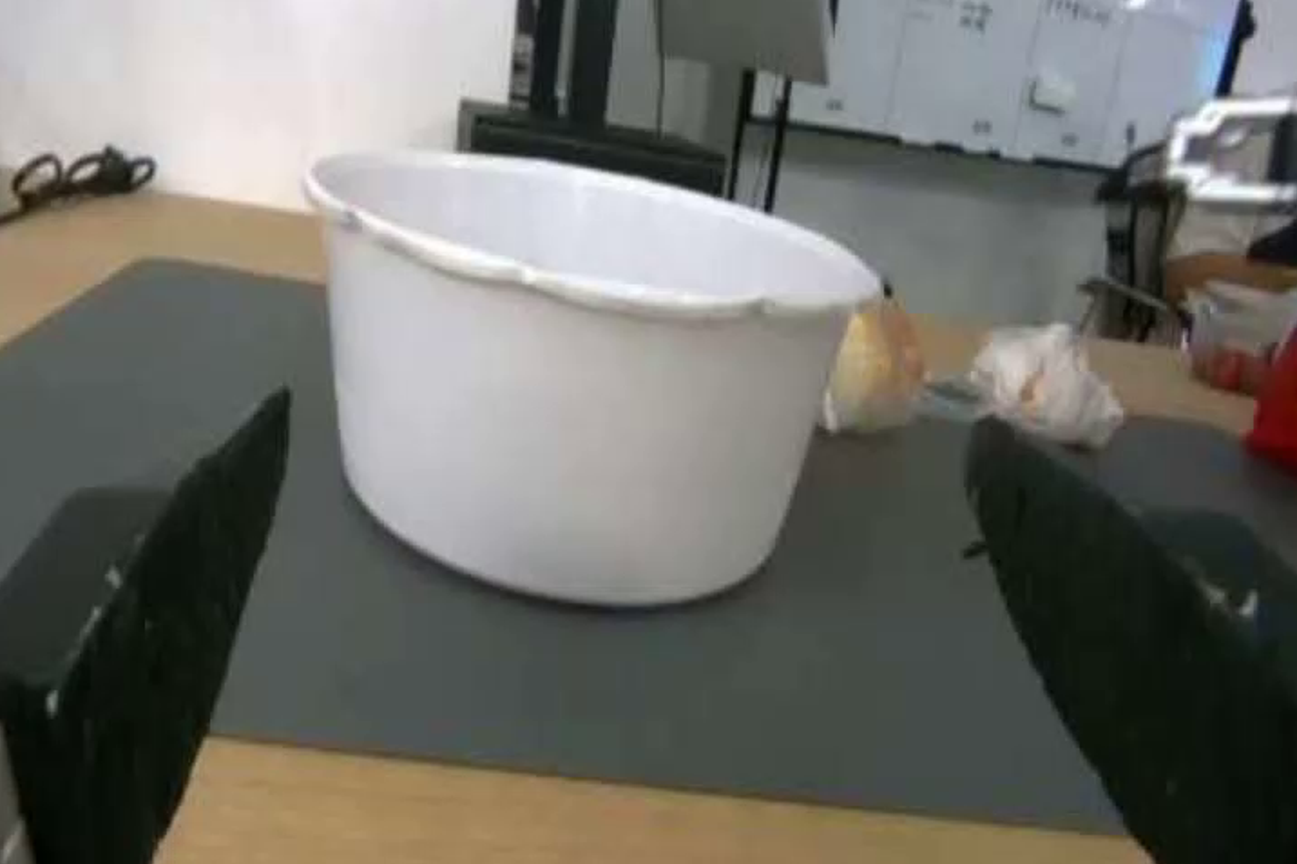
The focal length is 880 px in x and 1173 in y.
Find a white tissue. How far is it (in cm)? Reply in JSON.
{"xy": [1031, 374], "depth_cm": 52.3}
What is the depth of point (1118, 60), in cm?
289.2
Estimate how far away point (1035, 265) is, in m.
3.211
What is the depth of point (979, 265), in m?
3.197
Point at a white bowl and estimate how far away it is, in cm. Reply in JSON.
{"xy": [586, 359], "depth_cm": 26.0}
